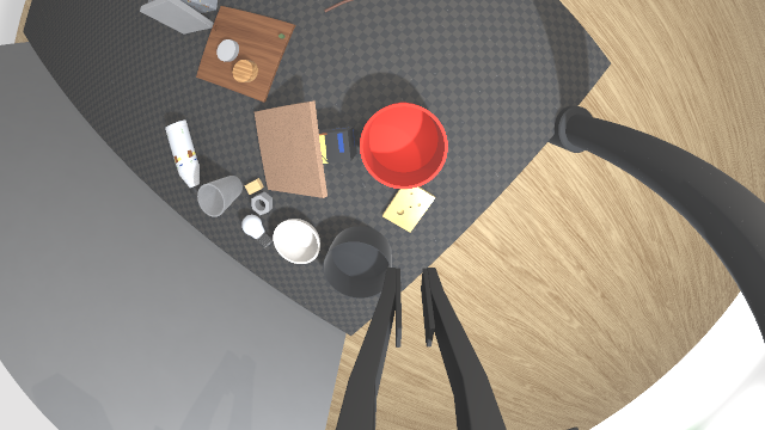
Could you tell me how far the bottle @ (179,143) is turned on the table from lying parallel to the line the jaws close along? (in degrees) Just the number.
79

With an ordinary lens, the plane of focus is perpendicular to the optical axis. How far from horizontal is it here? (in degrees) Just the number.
24

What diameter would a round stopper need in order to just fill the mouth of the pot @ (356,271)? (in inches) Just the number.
5.0

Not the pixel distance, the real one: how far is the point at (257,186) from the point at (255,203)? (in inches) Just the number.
1.3

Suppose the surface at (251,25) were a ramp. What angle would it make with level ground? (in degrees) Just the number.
0

